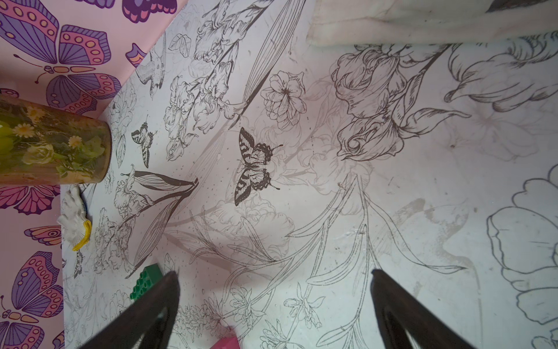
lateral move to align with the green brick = 19.7 centimetres left
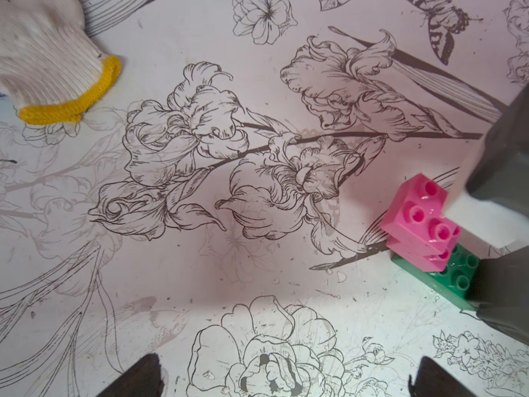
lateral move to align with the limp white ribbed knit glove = 19.1 centimetres left
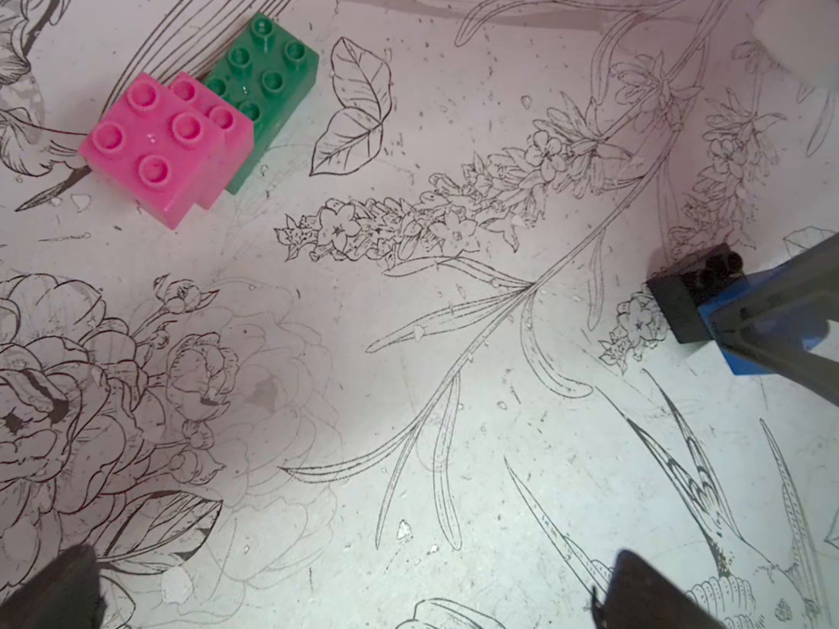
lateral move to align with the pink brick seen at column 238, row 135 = 4.1 centimetres left
